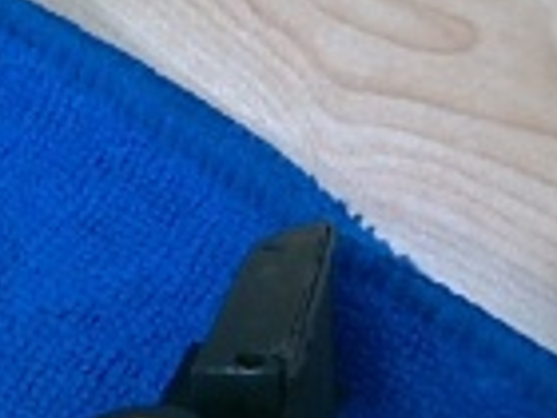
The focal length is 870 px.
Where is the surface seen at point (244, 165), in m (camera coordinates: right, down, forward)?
(-0.004, -0.005, 0.105)

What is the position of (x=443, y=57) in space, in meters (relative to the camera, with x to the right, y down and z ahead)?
(0.025, -0.023, 0.129)

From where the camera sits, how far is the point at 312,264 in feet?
0.283

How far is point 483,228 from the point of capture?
117mm

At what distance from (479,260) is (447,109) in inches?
0.95

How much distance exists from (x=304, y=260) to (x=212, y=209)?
2.1cm

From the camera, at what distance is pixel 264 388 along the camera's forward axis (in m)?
0.069

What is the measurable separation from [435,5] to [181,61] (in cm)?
4.1

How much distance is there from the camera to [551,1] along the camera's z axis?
129 millimetres

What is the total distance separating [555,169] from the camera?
11.8cm

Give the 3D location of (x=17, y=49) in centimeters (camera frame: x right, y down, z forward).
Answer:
(-3.4, -2.1, 12.2)

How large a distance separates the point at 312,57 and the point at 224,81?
0.014 meters

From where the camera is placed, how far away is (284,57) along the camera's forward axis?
136 millimetres

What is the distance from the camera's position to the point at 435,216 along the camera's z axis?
0.392 ft

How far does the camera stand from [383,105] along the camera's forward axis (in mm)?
128

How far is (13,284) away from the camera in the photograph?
10.7 centimetres
